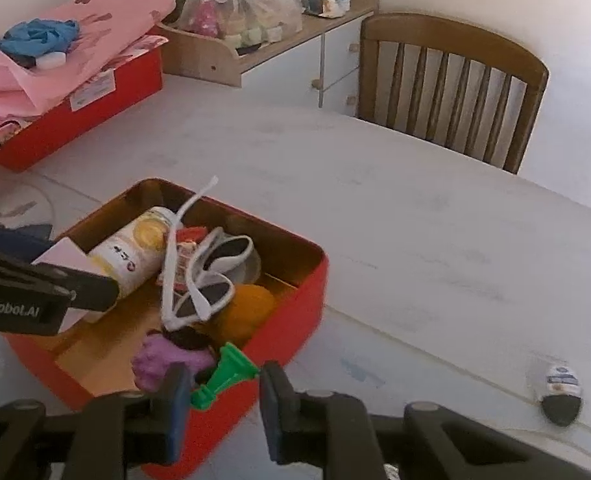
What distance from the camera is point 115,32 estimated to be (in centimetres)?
53.1

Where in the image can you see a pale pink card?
(65, 256)

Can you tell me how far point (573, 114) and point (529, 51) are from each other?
18.2 centimetres

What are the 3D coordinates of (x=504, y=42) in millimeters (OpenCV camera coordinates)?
(475, -435, 938)

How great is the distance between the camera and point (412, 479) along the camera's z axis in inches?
3.16

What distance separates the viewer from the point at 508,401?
0.315m

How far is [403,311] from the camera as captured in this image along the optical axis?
379 millimetres

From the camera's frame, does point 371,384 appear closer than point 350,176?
Yes

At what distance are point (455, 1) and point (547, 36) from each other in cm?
23.3

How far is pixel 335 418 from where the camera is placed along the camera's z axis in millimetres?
87

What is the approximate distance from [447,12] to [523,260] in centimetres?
83.8

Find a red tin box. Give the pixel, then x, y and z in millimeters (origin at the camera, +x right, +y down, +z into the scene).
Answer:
(301,298), at (4, 38, 311)

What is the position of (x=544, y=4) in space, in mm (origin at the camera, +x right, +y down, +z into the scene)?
(581, -530, 893)

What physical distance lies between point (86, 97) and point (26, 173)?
0.130 meters

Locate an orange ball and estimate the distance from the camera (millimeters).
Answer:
[249, 308], 299 millimeters

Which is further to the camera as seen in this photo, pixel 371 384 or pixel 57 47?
pixel 57 47

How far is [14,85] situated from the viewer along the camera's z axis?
0.404 metres

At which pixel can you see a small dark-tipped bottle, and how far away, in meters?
(560,389), 0.304 meters

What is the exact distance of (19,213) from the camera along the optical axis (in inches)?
18.10

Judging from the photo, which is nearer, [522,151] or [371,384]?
[371,384]

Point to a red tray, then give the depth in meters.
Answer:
(82, 110), 0.575 meters

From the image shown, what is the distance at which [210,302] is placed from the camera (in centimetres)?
29.8
